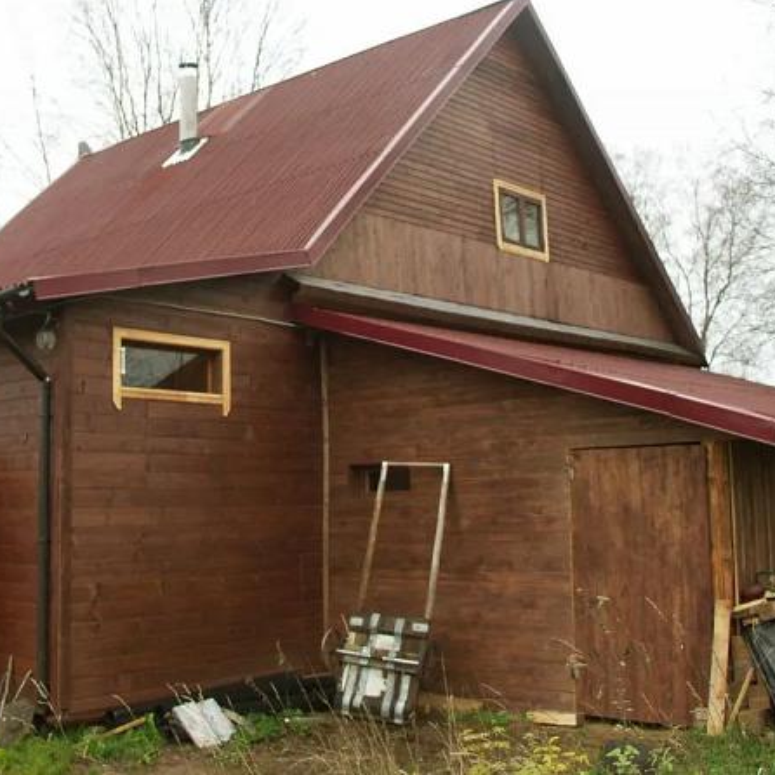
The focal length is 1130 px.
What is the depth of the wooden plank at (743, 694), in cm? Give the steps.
Endpoints: (751, 666), (732, 722)
Actual span ≈ 39.4 cm
Span in the image = sqrt((751 - 732)^2 + (722 - 666)^2) = 59 px
Depth = focal length * actual span / span in the image = 1130 * 39.4 / 59 = 754.6 cm
